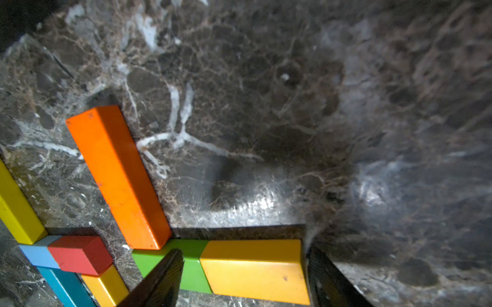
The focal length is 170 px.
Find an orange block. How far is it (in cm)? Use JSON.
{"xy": [98, 128], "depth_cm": 9.3}
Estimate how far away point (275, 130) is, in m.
0.08
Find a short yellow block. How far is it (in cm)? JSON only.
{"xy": [106, 286], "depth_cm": 16.2}
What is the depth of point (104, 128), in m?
0.09
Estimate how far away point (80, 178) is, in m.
0.14
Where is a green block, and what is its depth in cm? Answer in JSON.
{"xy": [193, 280], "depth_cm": 11.4}
